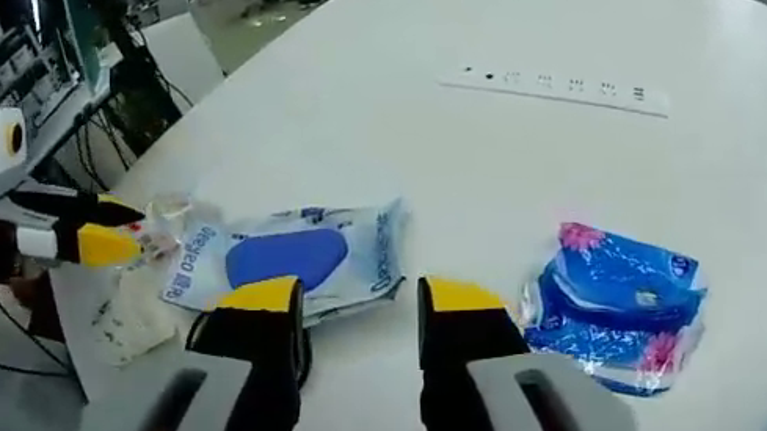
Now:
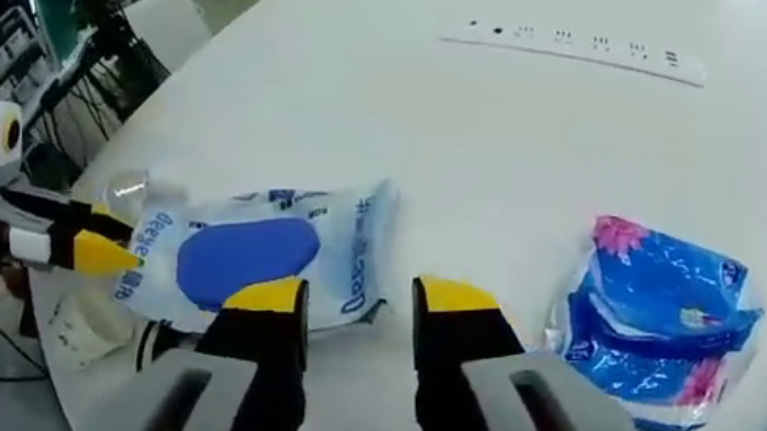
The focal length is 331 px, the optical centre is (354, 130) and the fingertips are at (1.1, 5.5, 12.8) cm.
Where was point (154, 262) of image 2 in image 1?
[203, 267]
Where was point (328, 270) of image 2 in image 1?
[357, 268]
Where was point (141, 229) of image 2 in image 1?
[189, 240]
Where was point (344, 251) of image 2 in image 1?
[369, 254]
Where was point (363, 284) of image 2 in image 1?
[386, 271]
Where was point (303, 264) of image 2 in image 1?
[334, 265]
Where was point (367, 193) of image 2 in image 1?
[385, 209]
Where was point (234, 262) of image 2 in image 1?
[274, 266]
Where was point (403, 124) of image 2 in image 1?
[411, 155]
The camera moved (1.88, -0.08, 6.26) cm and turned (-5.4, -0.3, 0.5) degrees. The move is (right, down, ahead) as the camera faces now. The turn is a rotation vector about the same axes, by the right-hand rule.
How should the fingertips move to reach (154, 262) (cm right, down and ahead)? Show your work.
Match in image 1: (203, 267)
Lens distortion: too large to triangulate
Depth by eye: about 20.5 cm
Right of the camera: about -15.3 cm
Down from the camera: about 10.2 cm
Offset = (right, down, depth) - fingertips = (-15.3, 10.2, 20.5) - (1.1, 5.5, 12.8) = (-16.4, 4.7, 7.7) cm
Between the fingers? no
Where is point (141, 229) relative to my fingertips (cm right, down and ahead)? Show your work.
Match in image 1: (189, 240)
Lens distortion: too large to triangulate
Depth by eye: about 22.3 cm
Right of the camera: about -17.5 cm
Down from the camera: about 8.2 cm
Offset = (right, down, depth) - fingertips = (-17.5, 8.2, 22.3) - (1.1, 5.5, 12.8) = (-18.6, 2.7, 9.5) cm
Between the fingers? no
